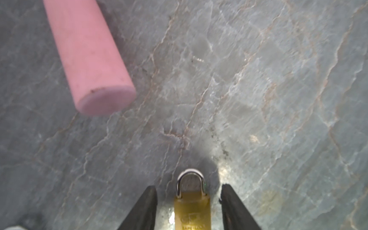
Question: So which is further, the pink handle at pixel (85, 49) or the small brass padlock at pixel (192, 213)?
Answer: Between the pink handle at pixel (85, 49) and the small brass padlock at pixel (192, 213), the greater distance from the camera belongs to the small brass padlock.

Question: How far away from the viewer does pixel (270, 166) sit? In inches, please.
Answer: In camera coordinates, pixel (270, 166) has a depth of 4.2 in.

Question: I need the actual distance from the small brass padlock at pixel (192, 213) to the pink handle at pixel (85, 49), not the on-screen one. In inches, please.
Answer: The small brass padlock at pixel (192, 213) and the pink handle at pixel (85, 49) are 4.0 in apart.

